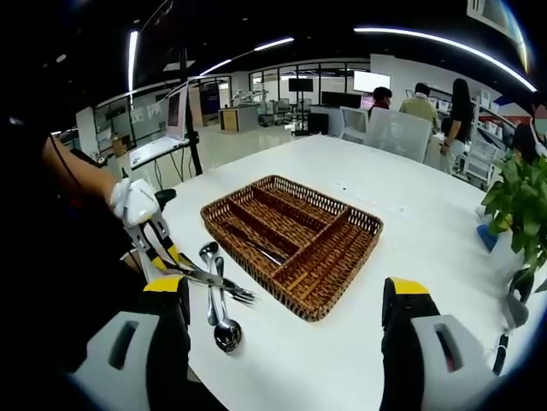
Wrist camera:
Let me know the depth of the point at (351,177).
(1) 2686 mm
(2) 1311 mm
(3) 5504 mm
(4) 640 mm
4

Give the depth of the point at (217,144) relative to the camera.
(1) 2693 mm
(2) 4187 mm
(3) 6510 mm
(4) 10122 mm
2

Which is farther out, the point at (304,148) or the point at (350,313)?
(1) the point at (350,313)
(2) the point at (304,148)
2

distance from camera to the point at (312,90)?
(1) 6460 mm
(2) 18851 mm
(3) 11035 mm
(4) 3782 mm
4

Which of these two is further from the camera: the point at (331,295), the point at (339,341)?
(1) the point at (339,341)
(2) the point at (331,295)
2

